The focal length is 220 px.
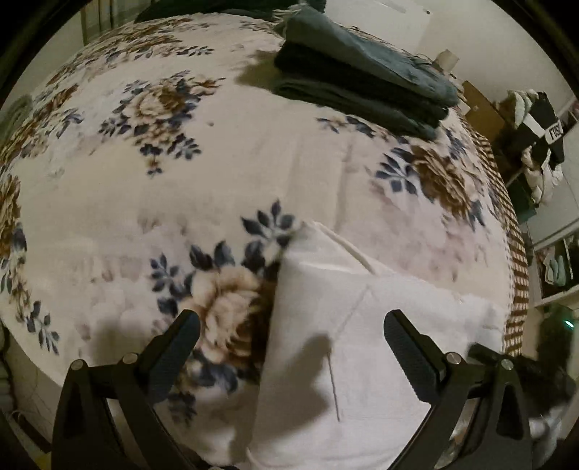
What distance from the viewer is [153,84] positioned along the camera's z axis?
0.834ft

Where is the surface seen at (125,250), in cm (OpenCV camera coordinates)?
(-16.8, 0.5, 17.9)

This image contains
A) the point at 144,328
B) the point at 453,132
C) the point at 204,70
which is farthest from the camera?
the point at 453,132

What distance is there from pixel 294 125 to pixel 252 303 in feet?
0.758

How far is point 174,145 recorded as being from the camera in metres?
0.223

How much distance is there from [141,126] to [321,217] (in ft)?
0.904

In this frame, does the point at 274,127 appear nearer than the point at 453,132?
Yes

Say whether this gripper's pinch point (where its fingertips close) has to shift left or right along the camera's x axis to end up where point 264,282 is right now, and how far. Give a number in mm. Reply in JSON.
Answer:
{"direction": "left", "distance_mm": 25}

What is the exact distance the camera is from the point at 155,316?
171 mm

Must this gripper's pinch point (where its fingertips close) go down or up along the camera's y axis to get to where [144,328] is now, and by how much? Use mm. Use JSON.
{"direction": "down", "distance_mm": 43}

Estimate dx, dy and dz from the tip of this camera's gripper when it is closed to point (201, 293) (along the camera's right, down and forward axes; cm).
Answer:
(-8.3, 1.0, 5.9)

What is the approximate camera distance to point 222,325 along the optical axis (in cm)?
18.6

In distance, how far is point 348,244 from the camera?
0.227 metres

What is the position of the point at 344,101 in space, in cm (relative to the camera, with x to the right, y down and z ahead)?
(8.7, -23.5, 29.9)

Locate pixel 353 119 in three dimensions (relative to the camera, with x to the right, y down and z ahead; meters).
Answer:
(0.099, -0.200, 0.303)

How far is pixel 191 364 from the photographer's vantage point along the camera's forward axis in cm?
16.7

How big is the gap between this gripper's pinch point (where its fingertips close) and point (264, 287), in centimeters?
7.9

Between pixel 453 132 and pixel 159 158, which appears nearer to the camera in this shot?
pixel 159 158

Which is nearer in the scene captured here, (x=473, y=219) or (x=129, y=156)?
(x=129, y=156)

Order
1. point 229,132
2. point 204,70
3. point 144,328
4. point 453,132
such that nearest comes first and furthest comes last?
point 144,328, point 229,132, point 204,70, point 453,132

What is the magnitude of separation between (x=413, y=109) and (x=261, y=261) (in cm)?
36.0

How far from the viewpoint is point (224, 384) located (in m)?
0.168

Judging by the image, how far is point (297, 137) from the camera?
0.865 ft

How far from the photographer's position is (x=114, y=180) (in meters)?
0.191

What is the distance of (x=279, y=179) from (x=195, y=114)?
6.26 inches

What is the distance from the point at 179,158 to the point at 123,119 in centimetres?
15.2

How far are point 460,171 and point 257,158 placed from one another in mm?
399
